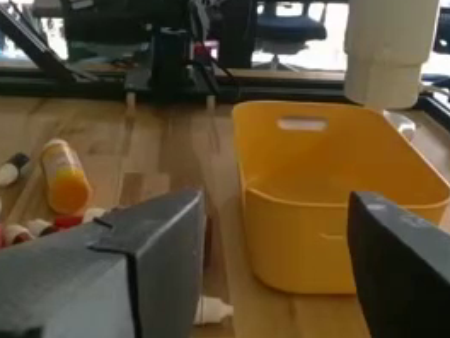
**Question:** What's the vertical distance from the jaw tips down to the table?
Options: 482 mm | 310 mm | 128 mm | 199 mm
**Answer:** 199 mm

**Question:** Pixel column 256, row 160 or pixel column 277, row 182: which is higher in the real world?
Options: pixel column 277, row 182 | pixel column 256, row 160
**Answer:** pixel column 256, row 160

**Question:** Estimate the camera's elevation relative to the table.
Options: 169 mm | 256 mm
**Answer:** 256 mm

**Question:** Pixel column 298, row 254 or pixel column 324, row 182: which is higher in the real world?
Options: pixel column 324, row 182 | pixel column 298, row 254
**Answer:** pixel column 298, row 254

